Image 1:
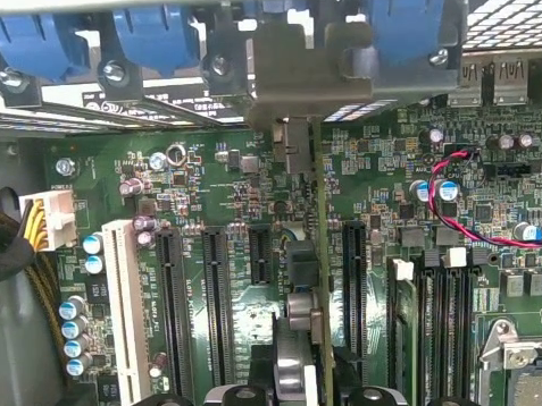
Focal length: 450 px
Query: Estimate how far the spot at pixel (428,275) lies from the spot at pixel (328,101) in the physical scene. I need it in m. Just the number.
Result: 0.135
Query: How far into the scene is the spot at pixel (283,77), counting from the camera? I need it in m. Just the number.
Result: 0.084
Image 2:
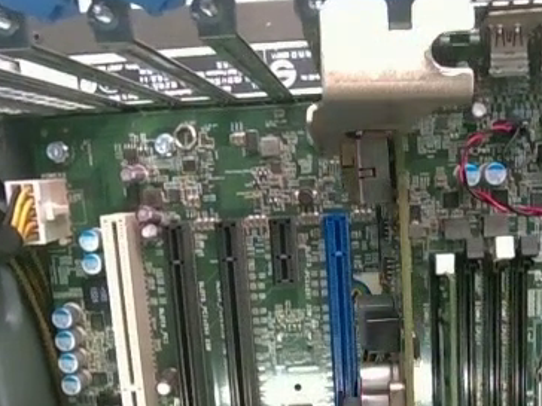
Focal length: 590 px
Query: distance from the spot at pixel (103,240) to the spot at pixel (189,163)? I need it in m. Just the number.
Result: 0.043
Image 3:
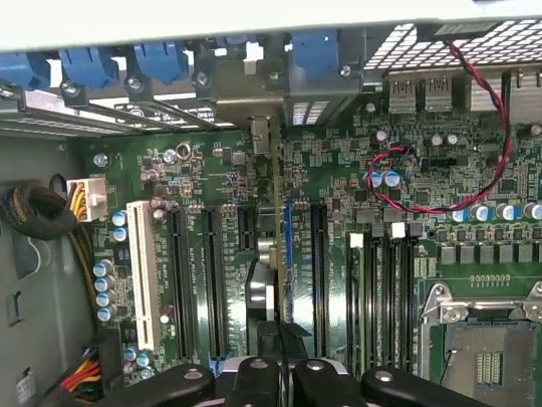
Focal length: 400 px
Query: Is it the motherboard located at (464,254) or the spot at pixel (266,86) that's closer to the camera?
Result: spot at pixel (266,86)
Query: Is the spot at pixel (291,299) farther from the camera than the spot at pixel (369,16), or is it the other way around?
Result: spot at pixel (291,299)
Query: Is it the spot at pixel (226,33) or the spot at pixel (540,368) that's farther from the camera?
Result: spot at pixel (540,368)
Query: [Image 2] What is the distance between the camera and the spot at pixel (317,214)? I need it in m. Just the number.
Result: 0.226
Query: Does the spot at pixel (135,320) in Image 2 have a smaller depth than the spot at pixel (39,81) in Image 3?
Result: nope
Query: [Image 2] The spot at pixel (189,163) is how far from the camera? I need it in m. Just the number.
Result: 0.232
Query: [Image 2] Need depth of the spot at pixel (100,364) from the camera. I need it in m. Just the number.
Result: 0.242
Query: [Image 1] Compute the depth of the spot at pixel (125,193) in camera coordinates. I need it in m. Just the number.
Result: 0.197
